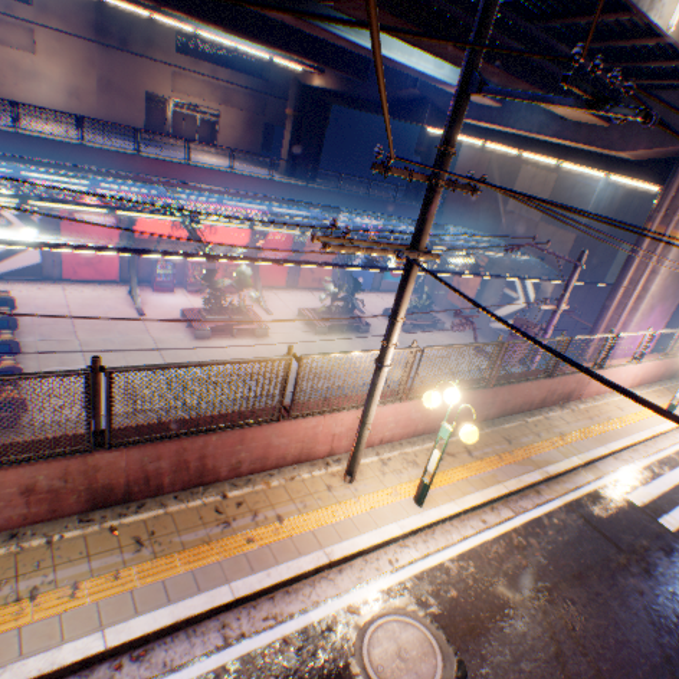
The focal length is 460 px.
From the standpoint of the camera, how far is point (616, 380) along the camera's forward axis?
13.9 metres

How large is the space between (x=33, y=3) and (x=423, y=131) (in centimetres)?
3148

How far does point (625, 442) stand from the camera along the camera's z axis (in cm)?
1139

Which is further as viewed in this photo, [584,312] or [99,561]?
[584,312]

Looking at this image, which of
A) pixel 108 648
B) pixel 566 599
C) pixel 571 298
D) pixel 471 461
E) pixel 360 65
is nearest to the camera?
pixel 108 648

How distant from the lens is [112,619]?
521 cm

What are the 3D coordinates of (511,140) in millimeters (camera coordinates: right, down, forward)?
(8362, -9511, 22040)

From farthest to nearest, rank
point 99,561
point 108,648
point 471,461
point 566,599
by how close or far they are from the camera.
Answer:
point 471,461
point 566,599
point 99,561
point 108,648

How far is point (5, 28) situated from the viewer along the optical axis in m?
37.3

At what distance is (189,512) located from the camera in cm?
673

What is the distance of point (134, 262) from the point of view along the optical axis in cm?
2652

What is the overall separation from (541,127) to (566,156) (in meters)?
1.76

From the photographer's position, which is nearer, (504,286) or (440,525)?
(440,525)

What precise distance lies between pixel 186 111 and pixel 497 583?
4809 cm

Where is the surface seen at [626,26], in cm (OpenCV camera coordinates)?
(766, -827, 1205)

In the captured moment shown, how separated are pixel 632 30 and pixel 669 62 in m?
1.79

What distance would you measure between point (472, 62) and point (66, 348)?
20.8 meters

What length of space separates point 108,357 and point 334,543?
57.7ft

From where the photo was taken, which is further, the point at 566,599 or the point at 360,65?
the point at 360,65

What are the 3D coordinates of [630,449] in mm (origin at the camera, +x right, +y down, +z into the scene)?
(7866, 2970, 11499)

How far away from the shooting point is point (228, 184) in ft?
93.9

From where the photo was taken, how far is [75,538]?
6.05 meters

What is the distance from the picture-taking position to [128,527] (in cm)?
634
